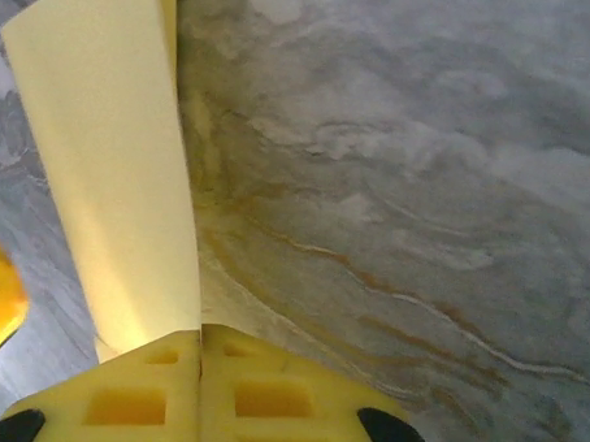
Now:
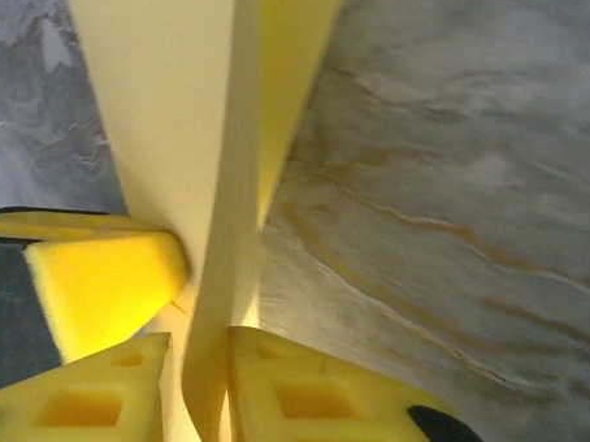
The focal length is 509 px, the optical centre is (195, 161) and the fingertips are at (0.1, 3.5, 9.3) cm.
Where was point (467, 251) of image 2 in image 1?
[346, 275]
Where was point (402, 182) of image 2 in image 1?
[292, 213]
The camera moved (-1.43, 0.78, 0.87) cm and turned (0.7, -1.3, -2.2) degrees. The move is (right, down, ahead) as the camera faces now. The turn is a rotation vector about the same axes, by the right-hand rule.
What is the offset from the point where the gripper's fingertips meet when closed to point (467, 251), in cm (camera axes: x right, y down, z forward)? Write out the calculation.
Same point in image 1: (346, 275)
Lens distortion: small
With the camera's turn undone = (346, 275) rotated by (-0.7, 1.3, 2.2) degrees = (354, 288)
Disparity in x = 354 - 467 = -113 px
Pixels from centre = 354 - 195 = 159 px
Depth = (focal length · move right - pixels from centre · move ahead) / disparity = (509 · (-1.43) - 159 · 0.87) / (-113) = (-727.87 - 138.33) / (-113) = -866.2 / (-113) = 7.7 cm
Right of the camera = (x - centre x) · depth / focal length = (467 - 195) · 7.7 / 509 = 4.1 cm
Down from the camera = (y - centre y) · depth / focal length = (251 - 161) · 7.7 / 509 = 1.4 cm
From the fingertips = (right, down, depth) - fingertips = (4.1, 1.4, 7.7) - (0.1, 3.5, 9.3) = (4.0, -2.1, -1.6) cm
Would the fingertips close on that exact spot? no
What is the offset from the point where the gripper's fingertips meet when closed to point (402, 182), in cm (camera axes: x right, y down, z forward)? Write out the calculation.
Same point in image 1: (292, 213)
Lens distortion: small
With the camera's turn undone = (292, 213) rotated by (-0.7, 1.3, 2.2) degrees = (302, 223)
Disparity in x = 302 - 402 = -100 px
Pixels from centre = 302 - 195 = 107 px
Depth = (focal length · move right - pixels from centre · move ahead) / disparity = (509 · (-1.43) - 107 · 0.87) / (-100) = (-727.87 - 93.09) / (-100) = -820.96 / (-100) = 8.2 cm
Right of the camera = (x - centre x) · depth / focal length = (402 - 195) · 8.2 / 509 = 3.3 cm
Down from the camera = (y - centre y) · depth / focal length = (182 - 161) · 8.2 / 509 = 0.3 cm
From the fingertips = (right, down, depth) - fingertips = (3.3, 0.3, 8.2) - (0.1, 3.5, 9.3) = (3.2, -3.2, -1.1) cm
Would the fingertips close on that exact spot? no
